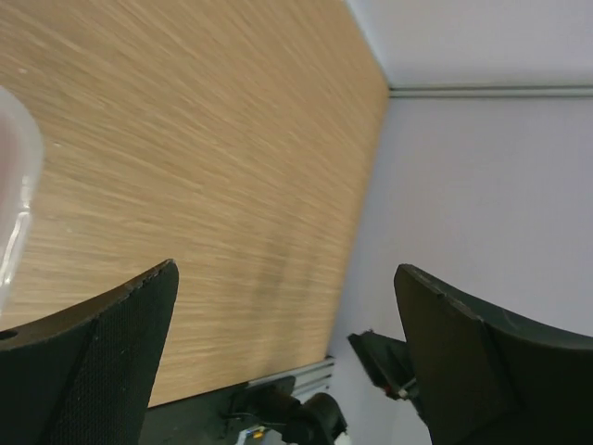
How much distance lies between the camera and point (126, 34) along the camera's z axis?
1.123ft

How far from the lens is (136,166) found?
1.232 ft

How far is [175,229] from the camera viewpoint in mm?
433

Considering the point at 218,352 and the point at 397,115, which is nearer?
the point at 218,352

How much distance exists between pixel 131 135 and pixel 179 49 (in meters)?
0.112

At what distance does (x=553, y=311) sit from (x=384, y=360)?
49.2 cm

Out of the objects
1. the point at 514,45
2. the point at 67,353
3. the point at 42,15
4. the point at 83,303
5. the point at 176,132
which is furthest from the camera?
the point at 514,45

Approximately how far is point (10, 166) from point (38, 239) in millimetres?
133

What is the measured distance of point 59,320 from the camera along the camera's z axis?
0.284 ft

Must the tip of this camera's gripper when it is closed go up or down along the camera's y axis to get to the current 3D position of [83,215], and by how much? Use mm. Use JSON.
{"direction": "up", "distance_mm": 27}

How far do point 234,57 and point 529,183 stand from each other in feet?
2.274

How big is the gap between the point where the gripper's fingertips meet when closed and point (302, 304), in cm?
60.3

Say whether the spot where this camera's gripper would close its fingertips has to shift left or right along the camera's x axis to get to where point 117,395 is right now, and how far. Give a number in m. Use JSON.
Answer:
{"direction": "left", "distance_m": 0.045}

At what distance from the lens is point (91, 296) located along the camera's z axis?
14.09 inches

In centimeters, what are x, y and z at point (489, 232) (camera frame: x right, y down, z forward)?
(43.5, 1.7, 81.7)

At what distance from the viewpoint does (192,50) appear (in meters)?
0.408

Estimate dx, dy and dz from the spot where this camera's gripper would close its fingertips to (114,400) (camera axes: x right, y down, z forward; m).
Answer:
(-0.045, 0.028, -0.055)

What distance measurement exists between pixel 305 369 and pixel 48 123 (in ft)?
2.211

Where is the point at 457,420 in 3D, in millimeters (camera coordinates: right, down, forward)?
(43, 52, 96)

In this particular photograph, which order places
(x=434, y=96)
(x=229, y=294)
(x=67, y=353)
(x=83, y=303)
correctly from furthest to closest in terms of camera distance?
(x=434, y=96) → (x=229, y=294) → (x=83, y=303) → (x=67, y=353)

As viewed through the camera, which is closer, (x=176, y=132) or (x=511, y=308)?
(x=176, y=132)

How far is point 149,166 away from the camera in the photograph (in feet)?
1.273

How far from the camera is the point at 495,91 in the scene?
0.862 meters

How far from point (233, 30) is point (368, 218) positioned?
61.6 centimetres

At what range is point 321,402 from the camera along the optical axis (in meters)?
0.598

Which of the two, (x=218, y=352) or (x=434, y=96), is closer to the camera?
(x=218, y=352)

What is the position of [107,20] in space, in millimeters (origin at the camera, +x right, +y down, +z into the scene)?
(-172, -185, 326)
